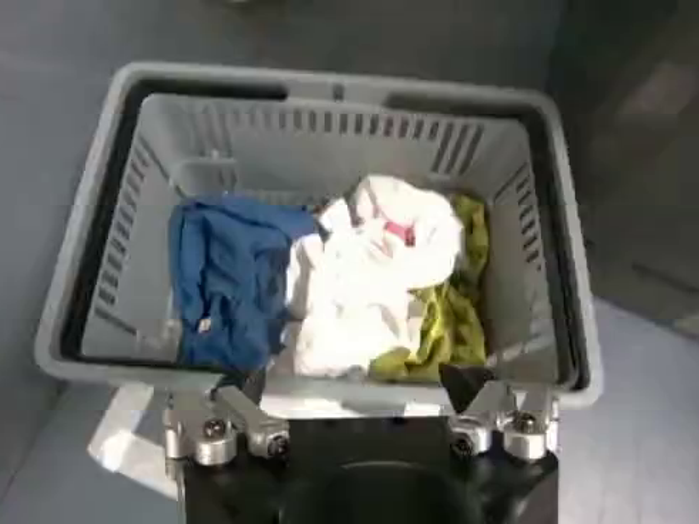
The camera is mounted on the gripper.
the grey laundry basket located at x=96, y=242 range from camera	0.404 meters.
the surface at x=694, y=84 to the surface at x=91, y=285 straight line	0.504 meters.
